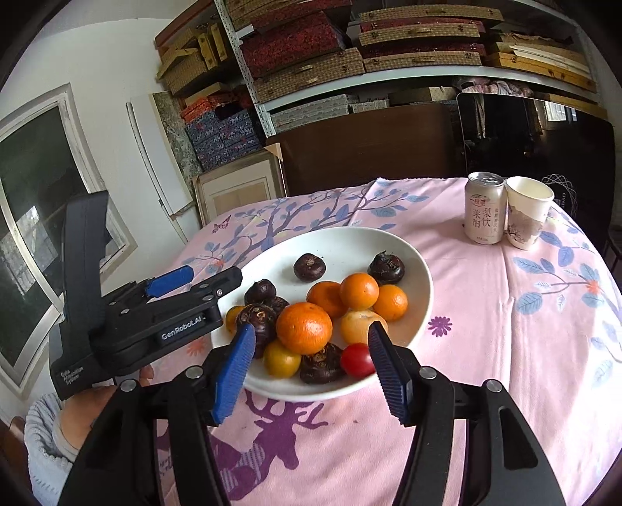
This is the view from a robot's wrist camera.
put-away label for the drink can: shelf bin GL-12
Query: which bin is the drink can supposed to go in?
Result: the drink can should go in shelf bin GL-12.
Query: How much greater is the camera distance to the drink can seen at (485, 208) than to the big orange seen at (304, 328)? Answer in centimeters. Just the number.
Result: 5.8
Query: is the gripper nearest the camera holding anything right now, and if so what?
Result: nothing, its jaws are open
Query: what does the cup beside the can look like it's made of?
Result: it looks like it's made of paper.
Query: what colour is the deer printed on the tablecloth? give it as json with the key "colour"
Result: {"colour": "purple"}
